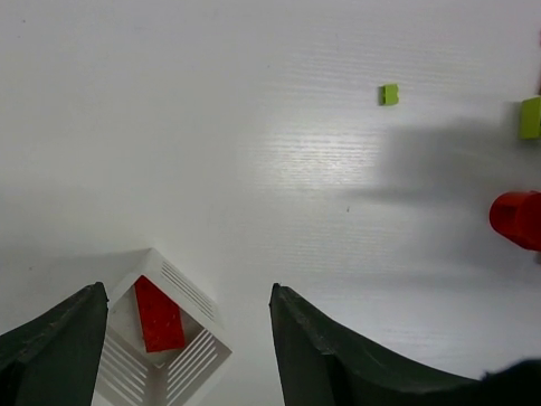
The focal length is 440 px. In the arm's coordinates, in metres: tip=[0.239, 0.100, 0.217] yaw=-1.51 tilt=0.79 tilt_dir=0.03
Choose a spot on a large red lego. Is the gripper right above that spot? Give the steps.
Large red lego: pixel (527, 217)
Spot straight below the gripper: (190, 243)
Gap right in the picture ≈ 0.266 m
Gap up in the picture ≈ 0.019 m
Picture right, in the arm's axes = (cos(yaw), sin(yaw)) = (cos(-1.51), sin(-1.51)) = (0.061, -0.998)
Picture up, in the arm's axes = (-sin(yaw), cos(yaw)) = (0.998, 0.061)
Move = gap right · picture right + gap up · picture up = 0.266 · (0.061, -0.998) + 0.019 · (0.998, 0.061) = (0.035, -0.264) m
Goal = tip + move = (0.239, 0.100) + (0.035, -0.264) = (0.274, -0.164) m
Distance to move = √(0.035² + (-0.264)²) = 0.266 m
Lined up (within 0.02 m)? 0.266 ≥ 0.02, so no
